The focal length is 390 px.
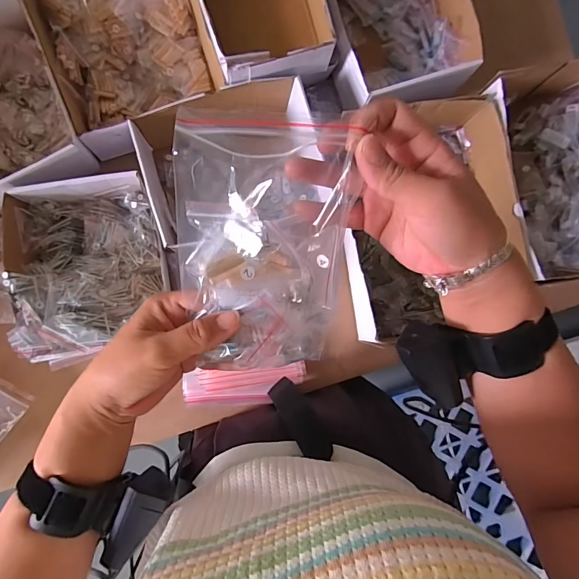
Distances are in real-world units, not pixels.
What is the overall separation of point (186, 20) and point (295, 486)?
61.0 cm

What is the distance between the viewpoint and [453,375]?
299mm

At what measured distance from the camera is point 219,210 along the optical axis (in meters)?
0.272

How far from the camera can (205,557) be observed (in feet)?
0.707

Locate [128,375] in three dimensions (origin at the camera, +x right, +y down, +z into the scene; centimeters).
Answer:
(-11.2, 6.0, 26.2)

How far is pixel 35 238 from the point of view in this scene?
495 millimetres

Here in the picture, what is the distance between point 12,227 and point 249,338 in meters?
0.379

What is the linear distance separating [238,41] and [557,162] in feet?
1.637

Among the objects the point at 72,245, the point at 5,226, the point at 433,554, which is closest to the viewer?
the point at 433,554

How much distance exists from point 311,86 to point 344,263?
26.5cm

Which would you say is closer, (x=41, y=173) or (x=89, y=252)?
(x=41, y=173)

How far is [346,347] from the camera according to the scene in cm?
59.7

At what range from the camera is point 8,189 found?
18.08 inches

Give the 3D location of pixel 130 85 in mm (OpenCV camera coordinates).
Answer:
(-236, -299, 563)

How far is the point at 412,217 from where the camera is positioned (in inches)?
9.88

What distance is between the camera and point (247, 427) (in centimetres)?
41.3

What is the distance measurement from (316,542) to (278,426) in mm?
196

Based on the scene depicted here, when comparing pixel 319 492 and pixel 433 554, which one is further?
pixel 319 492

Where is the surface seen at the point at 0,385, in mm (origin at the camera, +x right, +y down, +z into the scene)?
(-389, 130, 500)

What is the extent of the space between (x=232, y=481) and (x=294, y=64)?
1.566ft

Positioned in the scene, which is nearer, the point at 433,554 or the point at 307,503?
the point at 433,554

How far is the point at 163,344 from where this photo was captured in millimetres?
262

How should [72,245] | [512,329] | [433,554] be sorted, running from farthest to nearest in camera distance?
[72,245] → [512,329] → [433,554]
